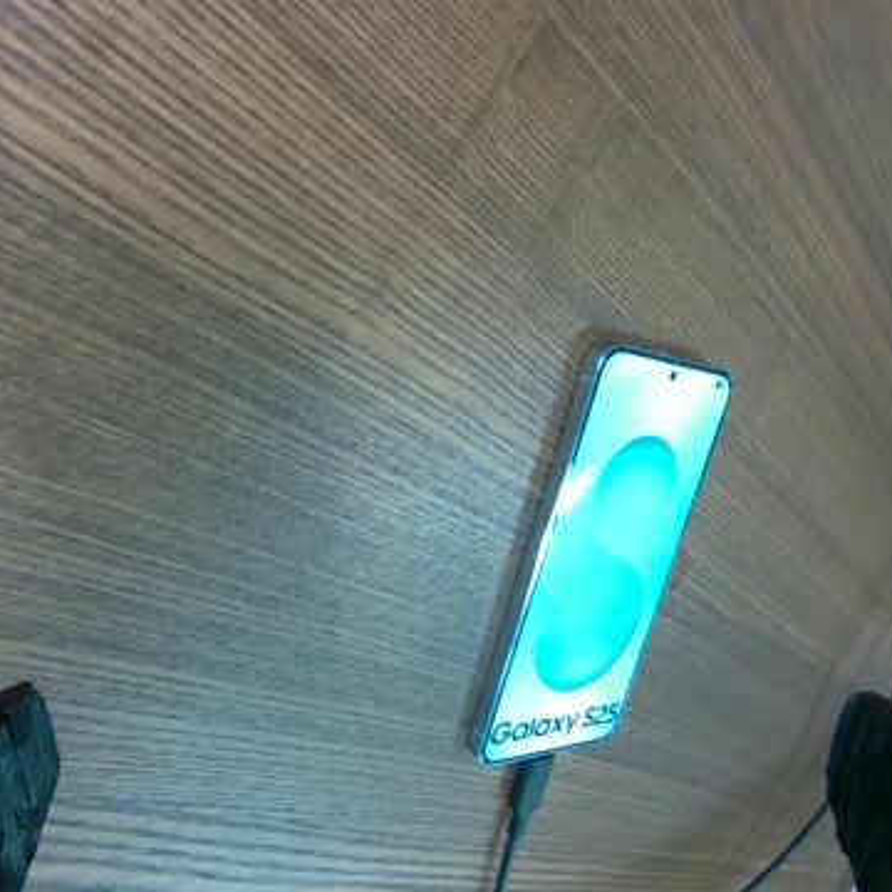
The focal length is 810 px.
Distance from the claw tips to the phone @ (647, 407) is estimated at eighteen centimetres.
